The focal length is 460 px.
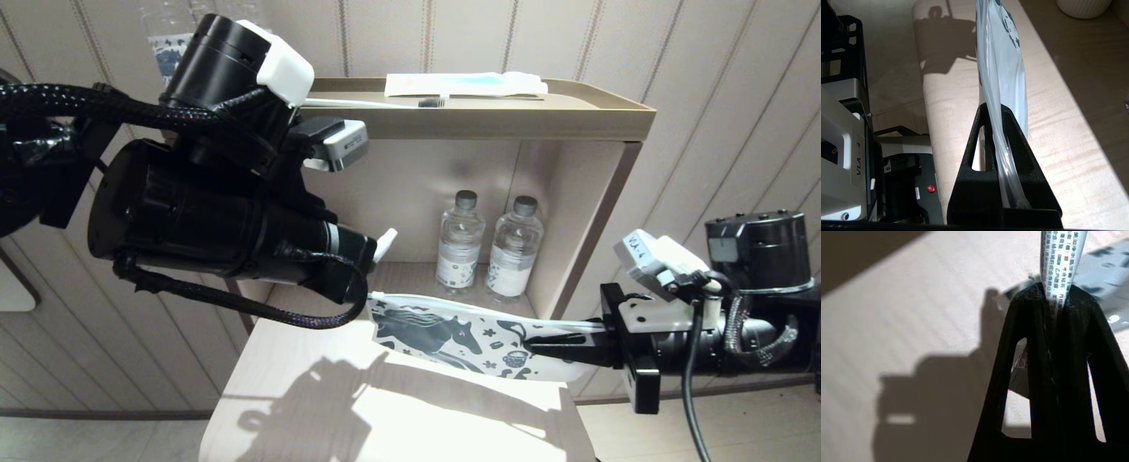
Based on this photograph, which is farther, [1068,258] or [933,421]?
[933,421]

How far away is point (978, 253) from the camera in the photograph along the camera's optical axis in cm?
32.7

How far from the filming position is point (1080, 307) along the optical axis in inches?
4.52

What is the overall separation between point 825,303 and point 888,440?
0.339 ft

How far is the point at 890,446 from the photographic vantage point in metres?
0.319

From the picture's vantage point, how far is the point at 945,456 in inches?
12.57

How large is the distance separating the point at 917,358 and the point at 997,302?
6.8 centimetres

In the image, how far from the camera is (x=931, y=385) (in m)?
0.322

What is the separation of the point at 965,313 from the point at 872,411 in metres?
0.091

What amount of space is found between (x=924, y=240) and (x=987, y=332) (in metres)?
0.080

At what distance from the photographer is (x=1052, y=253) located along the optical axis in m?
0.113

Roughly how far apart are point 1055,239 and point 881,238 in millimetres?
238

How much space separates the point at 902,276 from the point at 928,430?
0.108 metres

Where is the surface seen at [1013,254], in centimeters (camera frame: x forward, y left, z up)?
(32.7, -2.8, 6.7)

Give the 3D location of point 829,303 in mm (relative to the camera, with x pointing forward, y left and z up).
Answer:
(323, 100, 30)

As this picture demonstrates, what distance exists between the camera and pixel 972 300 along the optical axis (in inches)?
12.80

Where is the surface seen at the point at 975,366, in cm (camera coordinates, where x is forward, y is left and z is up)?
(32.3, -0.1, -1.4)

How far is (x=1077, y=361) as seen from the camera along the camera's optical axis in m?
0.100

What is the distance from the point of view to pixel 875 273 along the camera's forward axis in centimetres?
32.5
